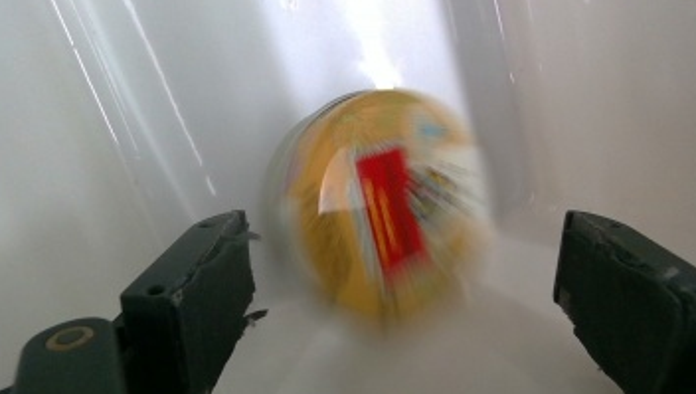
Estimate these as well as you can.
Measured from the camera, the spot at 107,115 is 153 millimetres away.
The estimated depth of the spot at 216,195 from the camera is 163 millimetres.
The estimated distance from the spot at 87,169 to the spot at 24,4 is 54 millimetres.
Looking through the camera, the spot at 501,171 is about 174 millimetres away.
The distance from the camera to the spot at 87,169 is 156 millimetres.
The spot at 216,195 and the spot at 534,216 sit about 130 millimetres from each other.
Out of the spot at 24,4 and the spot at 534,216, closest to the camera is the spot at 24,4.
Along the camera's viewing axis, the spot at 499,26 is 164 millimetres out.
